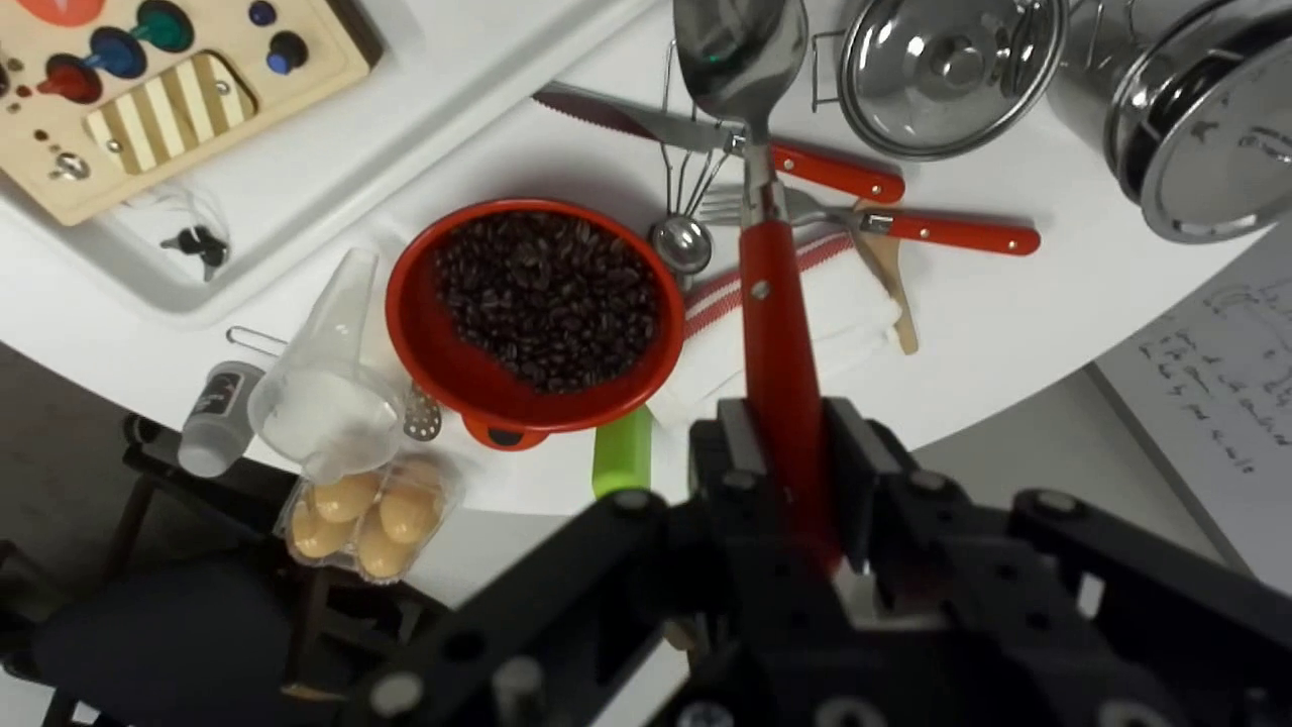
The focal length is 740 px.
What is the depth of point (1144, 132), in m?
0.297
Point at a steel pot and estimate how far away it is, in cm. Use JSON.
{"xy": [1168, 97], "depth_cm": 28.7}
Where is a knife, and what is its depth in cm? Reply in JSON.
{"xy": [599, 109], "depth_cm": 37.8}
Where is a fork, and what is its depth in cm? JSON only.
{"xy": [975, 235], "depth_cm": 41.5}
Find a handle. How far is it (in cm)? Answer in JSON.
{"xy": [782, 387], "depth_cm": 16.0}
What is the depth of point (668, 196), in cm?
41.2
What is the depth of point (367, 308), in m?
0.430
